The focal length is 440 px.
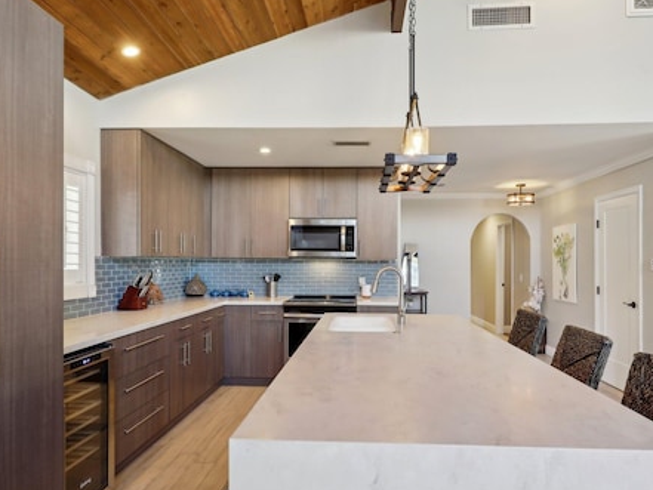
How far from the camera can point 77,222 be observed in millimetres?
3347

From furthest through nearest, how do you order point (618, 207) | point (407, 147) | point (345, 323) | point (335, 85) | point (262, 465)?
point (618, 207) → point (335, 85) → point (345, 323) → point (407, 147) → point (262, 465)

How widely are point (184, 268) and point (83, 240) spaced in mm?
1660

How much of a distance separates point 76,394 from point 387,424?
1.78 metres

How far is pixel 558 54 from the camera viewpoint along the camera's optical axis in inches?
131

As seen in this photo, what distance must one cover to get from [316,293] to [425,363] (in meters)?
3.42

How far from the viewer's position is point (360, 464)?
100 cm

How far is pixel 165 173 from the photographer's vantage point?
4.00m

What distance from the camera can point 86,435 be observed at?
2.29 metres

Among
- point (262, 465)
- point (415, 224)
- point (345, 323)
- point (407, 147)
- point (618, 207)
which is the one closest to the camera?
point (262, 465)

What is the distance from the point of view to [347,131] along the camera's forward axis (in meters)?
3.55

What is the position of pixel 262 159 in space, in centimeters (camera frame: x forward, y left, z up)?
(454, 64, 87)

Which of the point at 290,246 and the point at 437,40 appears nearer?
the point at 437,40

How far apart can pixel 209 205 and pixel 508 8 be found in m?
3.39

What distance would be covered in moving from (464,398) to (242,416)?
281 cm

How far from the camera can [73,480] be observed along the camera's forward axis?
219 cm

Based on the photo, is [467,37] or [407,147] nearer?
[407,147]

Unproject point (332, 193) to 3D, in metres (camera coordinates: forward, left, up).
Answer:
(4.84, -0.07, 0.56)

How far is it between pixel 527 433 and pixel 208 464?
242 cm

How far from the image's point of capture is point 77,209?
132 inches

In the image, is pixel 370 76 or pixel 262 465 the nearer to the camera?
pixel 262 465

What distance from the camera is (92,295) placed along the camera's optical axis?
3.39 metres

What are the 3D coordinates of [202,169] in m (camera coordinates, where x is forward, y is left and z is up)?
(4.85, 1.34, 0.82)
